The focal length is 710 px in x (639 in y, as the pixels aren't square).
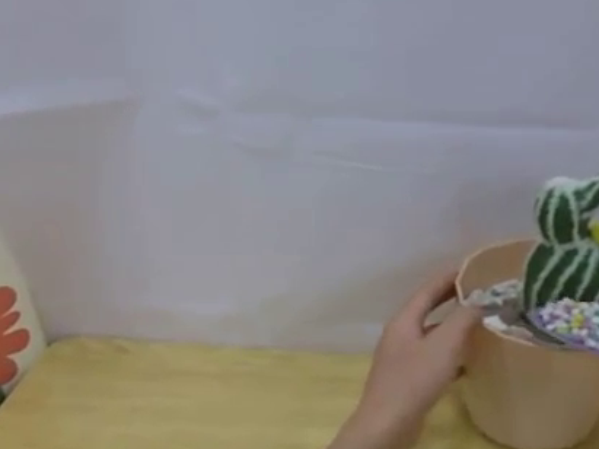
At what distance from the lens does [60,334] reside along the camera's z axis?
29.57 inches

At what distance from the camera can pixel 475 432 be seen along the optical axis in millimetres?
611

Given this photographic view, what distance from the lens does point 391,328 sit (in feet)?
1.682

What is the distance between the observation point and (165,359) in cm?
73.4

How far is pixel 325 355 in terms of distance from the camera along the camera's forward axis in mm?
712

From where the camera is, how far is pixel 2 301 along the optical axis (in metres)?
0.686
